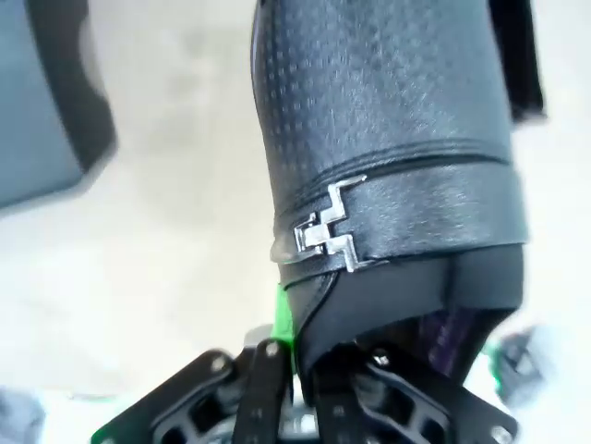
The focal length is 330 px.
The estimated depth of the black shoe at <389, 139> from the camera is 8.4 cm.
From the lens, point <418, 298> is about 8.5 cm away.
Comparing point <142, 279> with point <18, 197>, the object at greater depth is point <142, 279>.
